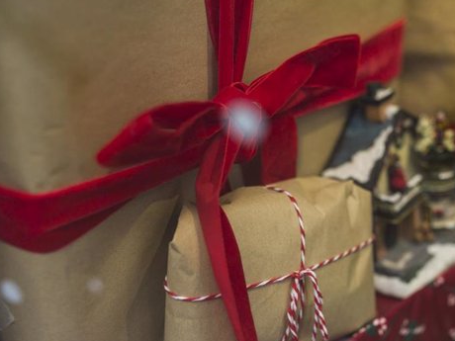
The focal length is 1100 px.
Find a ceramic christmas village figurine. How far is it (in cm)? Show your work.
Location: (408, 190)
Opposite edges: (372, 83), (433, 277)
Size in pixels = √((433 − 372)² + (277 − 83)²) = 203 px
Actual size ≈ 18.0 cm
Depth = focal length × actual size / size in pixels = 1100 × 18.0 / 203 = 97.5 cm
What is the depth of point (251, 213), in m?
0.807
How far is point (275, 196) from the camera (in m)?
0.832
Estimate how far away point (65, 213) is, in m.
0.739
